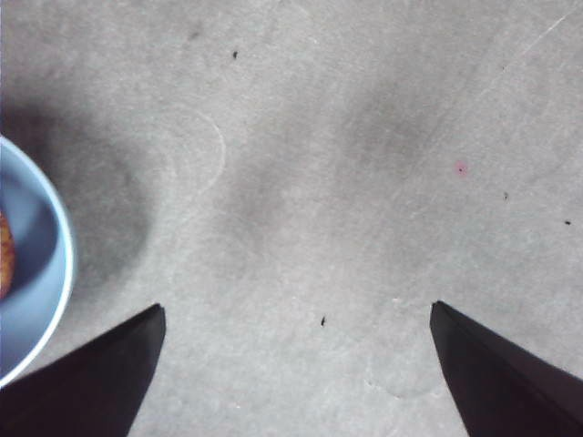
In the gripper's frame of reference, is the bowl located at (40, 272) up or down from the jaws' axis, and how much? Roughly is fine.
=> down 3cm
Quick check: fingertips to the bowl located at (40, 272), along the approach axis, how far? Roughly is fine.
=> around 8cm
